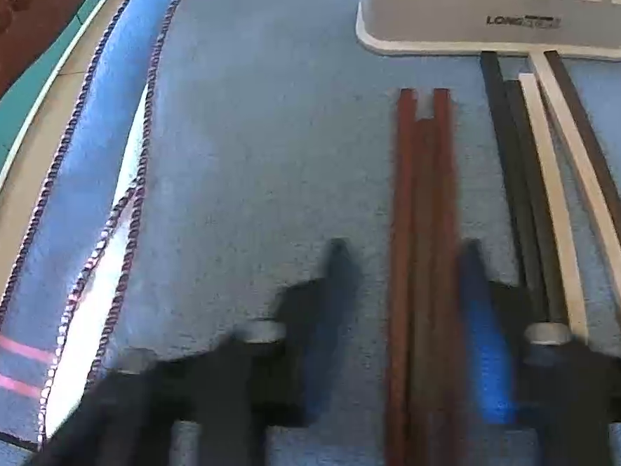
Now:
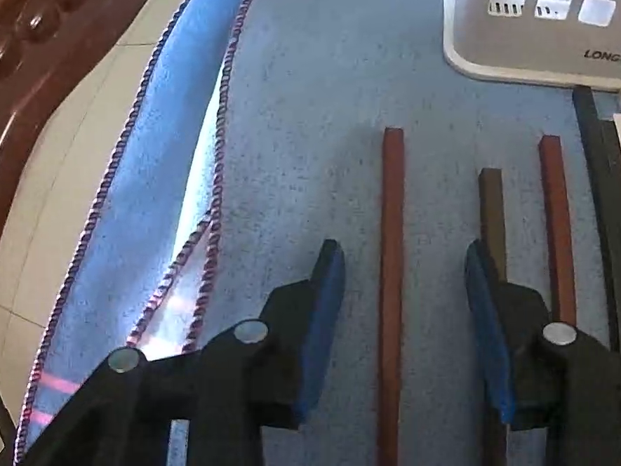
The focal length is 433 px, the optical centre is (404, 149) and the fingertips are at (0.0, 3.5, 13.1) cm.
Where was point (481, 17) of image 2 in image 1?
out of view
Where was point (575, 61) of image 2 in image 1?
[479, 28]
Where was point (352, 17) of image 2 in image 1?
[274, 11]
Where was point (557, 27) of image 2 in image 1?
out of view
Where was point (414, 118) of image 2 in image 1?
[324, 97]
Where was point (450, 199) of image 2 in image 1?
[357, 169]
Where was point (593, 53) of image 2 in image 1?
[495, 19]
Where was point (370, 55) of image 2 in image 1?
[285, 43]
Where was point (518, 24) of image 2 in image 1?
out of view
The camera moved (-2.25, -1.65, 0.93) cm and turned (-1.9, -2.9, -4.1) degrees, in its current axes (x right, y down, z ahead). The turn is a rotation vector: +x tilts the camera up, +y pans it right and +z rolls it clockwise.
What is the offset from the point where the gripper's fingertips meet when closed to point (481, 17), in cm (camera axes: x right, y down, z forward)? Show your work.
Same point in image 1: out of view, so can't triangulate
Depth: about 13.6 cm
Right of the camera: about 2.5 cm
Down from the camera: about -4.3 cm
From the fingertips = (right, down, depth) - fingertips = (2.5, -4.3, 13.6) - (0.0, 3.5, 13.1) = (2.5, -7.8, 0.5) cm
Between the fingers? no
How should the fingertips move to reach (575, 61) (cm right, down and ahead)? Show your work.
Same point in image 1: (479, 28)
Lens distortion: too large to triangulate
Depth: about 14.7 cm
Right of the camera: about 6.3 cm
Down from the camera: about -3.2 cm
From the fingertips = (right, down, depth) - fingertips = (6.3, -3.2, 14.7) - (0.0, 3.5, 13.1) = (6.3, -6.7, 1.6) cm
Between the fingers? no
